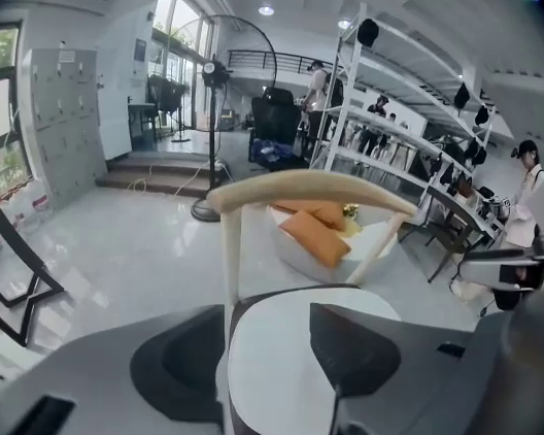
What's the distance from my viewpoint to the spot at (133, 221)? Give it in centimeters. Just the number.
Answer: 112.3
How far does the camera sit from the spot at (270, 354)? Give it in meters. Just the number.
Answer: 0.223
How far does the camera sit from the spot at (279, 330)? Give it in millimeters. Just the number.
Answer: 262
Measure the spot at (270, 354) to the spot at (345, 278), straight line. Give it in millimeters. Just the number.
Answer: 763
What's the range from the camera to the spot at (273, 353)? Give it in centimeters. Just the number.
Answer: 22.5
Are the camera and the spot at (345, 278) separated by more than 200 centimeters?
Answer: No
